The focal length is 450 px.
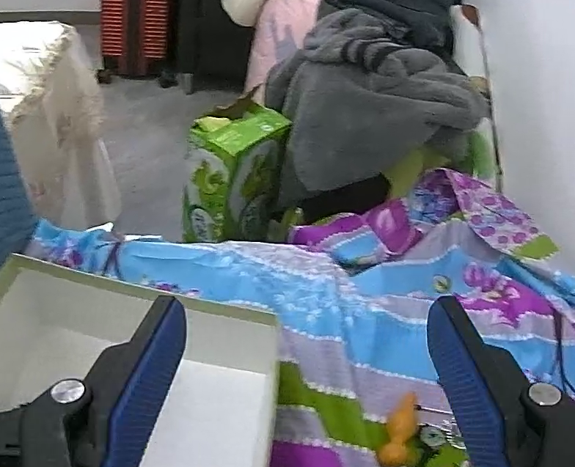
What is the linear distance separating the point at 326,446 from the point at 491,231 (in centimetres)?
46.1

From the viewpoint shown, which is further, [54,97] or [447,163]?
[447,163]

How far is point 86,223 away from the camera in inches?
33.00

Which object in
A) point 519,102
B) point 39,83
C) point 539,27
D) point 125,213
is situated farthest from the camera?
point 125,213

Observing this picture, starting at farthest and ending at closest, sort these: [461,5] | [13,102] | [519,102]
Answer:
[461,5], [519,102], [13,102]

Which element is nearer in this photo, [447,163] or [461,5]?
[447,163]

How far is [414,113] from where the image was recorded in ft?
2.120

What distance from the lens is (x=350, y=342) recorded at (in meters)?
0.454

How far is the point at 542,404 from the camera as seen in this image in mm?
73

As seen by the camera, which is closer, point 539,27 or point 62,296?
point 62,296

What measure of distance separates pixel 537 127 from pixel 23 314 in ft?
2.818

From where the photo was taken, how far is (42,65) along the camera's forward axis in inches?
21.65

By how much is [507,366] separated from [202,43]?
57.38 inches

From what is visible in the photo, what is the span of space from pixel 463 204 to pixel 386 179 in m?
0.140

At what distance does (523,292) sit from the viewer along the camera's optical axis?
1.747 ft

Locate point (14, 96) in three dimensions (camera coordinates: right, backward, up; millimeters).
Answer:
(-349, -476, 164)

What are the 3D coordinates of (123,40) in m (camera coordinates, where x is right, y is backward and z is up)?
(-0.583, -1.403, 0.661)

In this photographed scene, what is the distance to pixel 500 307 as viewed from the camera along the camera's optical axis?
52.4cm

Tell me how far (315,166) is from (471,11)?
54.9 cm

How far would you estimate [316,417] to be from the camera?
0.368 metres

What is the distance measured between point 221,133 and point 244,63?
0.735 metres

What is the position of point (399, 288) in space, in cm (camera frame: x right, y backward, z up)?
(16.4, -65.0, -8.3)

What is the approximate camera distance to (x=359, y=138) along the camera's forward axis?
2.303 feet
